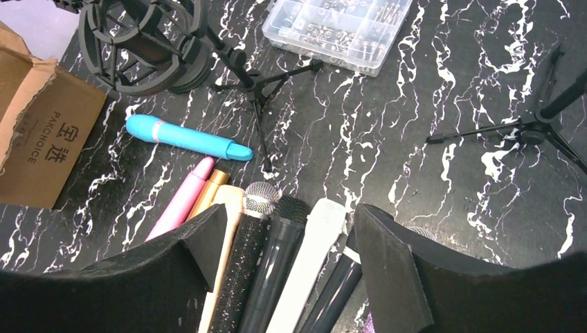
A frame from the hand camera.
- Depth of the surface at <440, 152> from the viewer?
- Estimated at 40.4 centimeters.
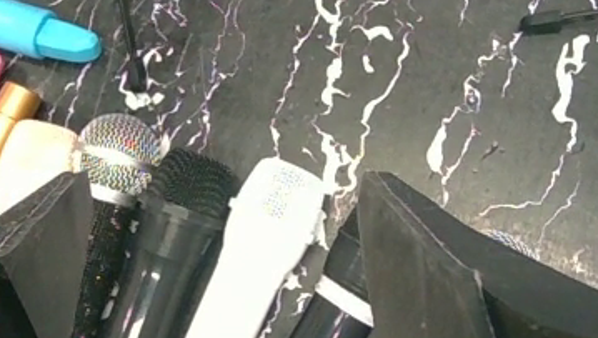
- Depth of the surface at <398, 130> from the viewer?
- Estimated at 42.1 centimeters.
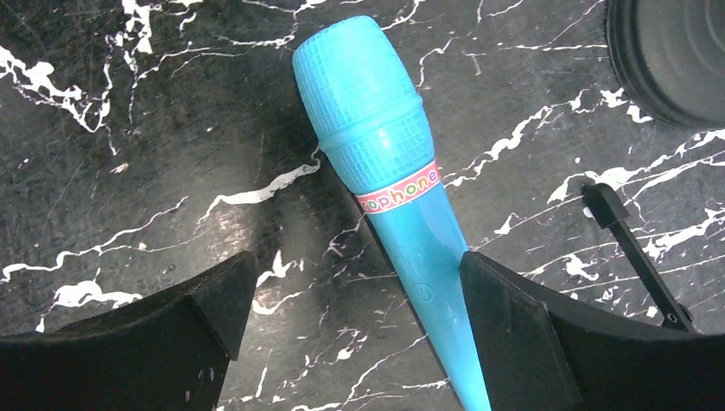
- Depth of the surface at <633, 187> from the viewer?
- Estimated at 19.4 centimeters.
